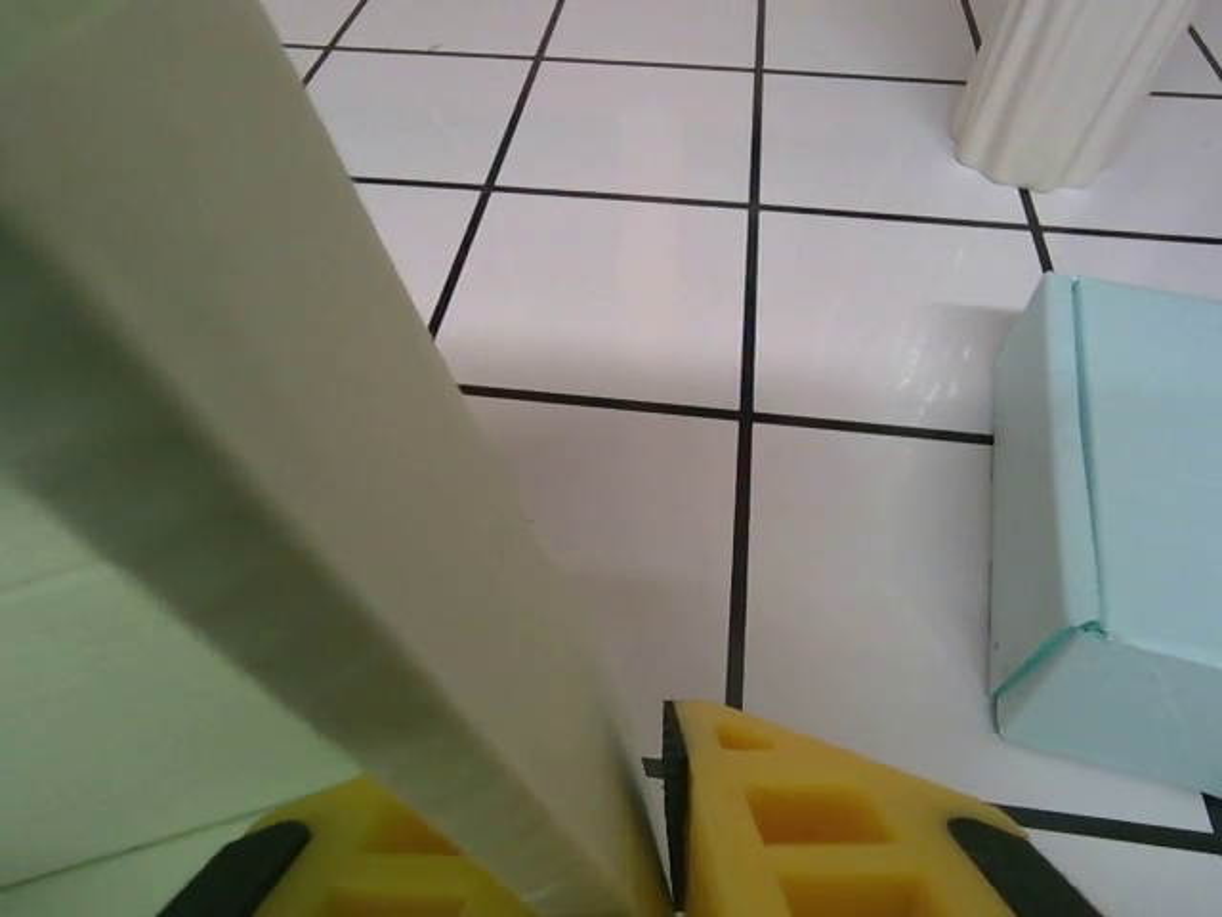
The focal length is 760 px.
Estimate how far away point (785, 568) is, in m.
0.189
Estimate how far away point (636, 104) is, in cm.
31.8
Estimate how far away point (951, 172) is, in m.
0.286
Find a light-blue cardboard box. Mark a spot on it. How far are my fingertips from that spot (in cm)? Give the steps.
Where the fingertips would meet: pixel (627, 745), depth ≈ 9.3 cm
Light-blue cardboard box: pixel (1104, 616), depth ≈ 13.6 cm
Ahead = object depth - fingertip depth = 13.6 - 9.3 = 4.3 cm
Right of the fingertips ≈ 8.8 cm
Down from the fingertips ≈ -0.7 cm
Distance = sqrt(ahead^2 + right^2 + down^2) = sqrt(4.3^2 + 8.8^2 + (-0.7)^2) = 9.8 cm
